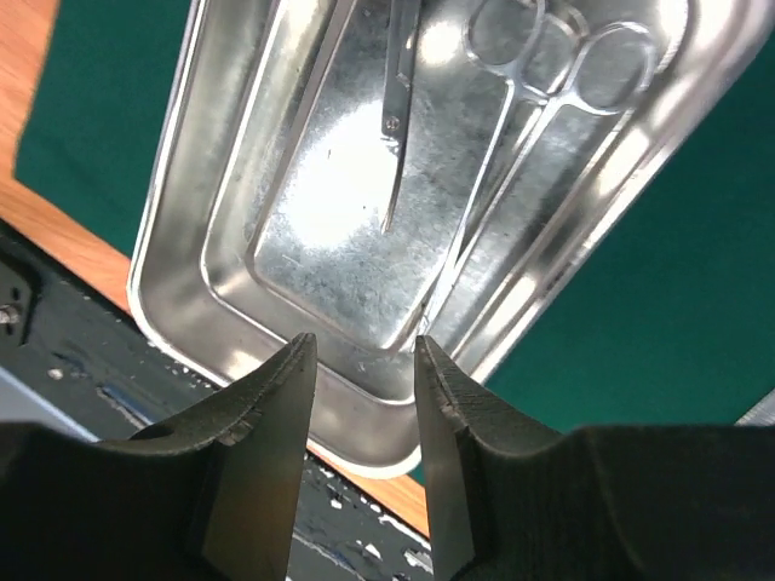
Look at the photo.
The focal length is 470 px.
**how far r the fingers from the scissors at x=521, y=91**
11.6 centimetres

**I want to know the distance between the gripper fingertips and the green cloth at x=658, y=333.**
13.4 centimetres

